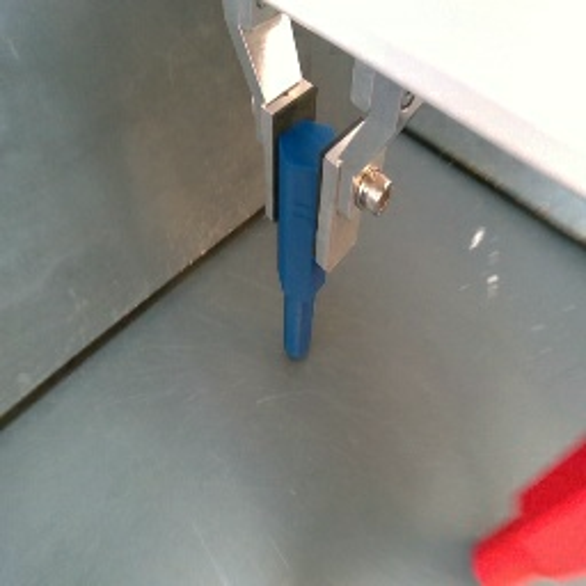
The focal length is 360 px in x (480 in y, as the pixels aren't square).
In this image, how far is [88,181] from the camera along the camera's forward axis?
0.660 feet

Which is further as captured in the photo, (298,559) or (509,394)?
(509,394)

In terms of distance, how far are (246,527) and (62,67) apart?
0.205 metres

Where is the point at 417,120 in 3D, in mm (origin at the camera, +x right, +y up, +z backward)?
(109, 109, -296)

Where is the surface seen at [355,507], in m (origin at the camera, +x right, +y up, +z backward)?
(0.033, -0.074, -0.166)

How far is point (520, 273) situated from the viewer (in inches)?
9.00

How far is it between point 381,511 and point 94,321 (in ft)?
0.559

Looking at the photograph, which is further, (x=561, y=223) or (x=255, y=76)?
(x=561, y=223)

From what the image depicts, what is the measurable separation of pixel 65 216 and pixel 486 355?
0.242 m

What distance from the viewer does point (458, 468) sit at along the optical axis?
0.173 m

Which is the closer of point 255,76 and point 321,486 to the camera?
point 255,76

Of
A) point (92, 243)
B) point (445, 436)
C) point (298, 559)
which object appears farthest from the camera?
point (92, 243)

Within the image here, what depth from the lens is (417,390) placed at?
0.193 metres

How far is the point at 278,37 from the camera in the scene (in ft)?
0.400

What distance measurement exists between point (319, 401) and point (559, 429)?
0.122 metres

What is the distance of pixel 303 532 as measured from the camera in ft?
0.531

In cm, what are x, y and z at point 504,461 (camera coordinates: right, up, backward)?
(10.7, -6.1, -17.3)

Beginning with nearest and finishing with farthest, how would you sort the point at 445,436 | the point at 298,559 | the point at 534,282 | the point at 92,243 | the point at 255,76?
the point at 255,76 < the point at 298,559 < the point at 445,436 < the point at 92,243 < the point at 534,282

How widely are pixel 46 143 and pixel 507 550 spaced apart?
0.837 feet

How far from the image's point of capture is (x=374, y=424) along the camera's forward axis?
0.184 m

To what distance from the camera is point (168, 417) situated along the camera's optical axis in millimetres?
190

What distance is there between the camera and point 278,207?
0.481 feet

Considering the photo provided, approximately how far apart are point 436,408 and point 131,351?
0.565 feet
